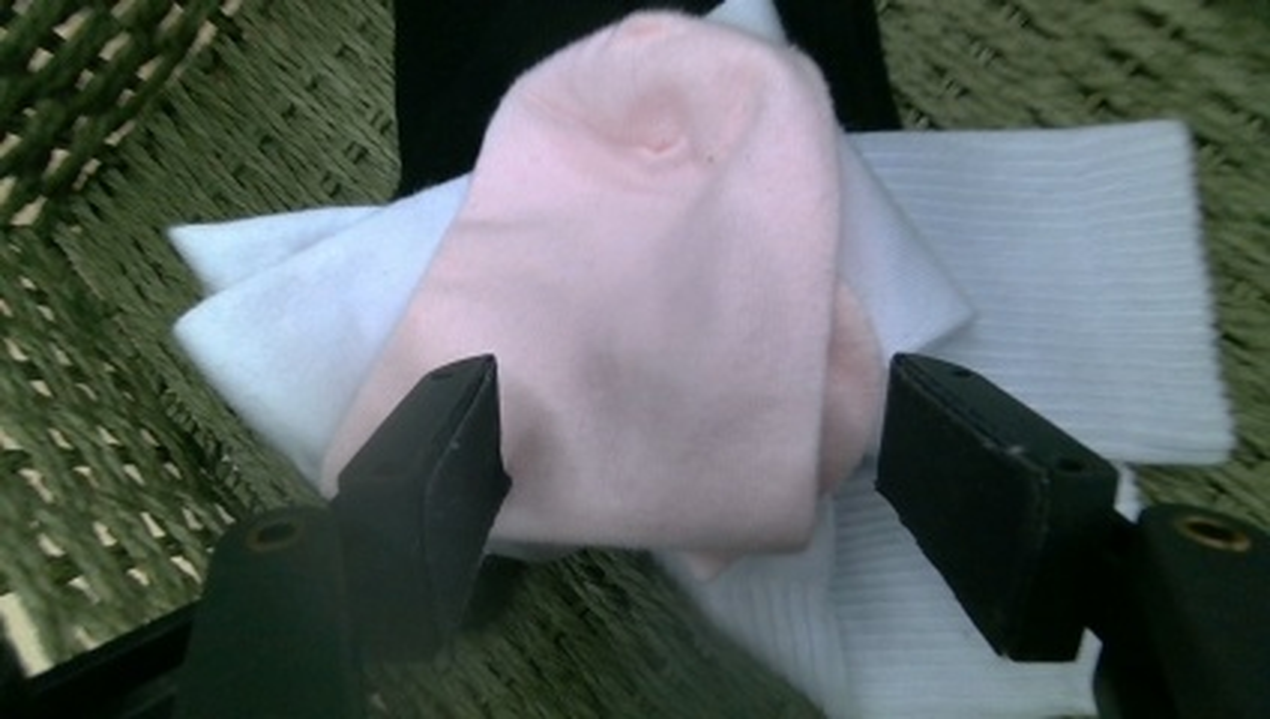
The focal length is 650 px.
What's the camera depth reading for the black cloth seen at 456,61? about 16.4 centimeters
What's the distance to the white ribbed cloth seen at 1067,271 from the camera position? about 13.0 centimeters
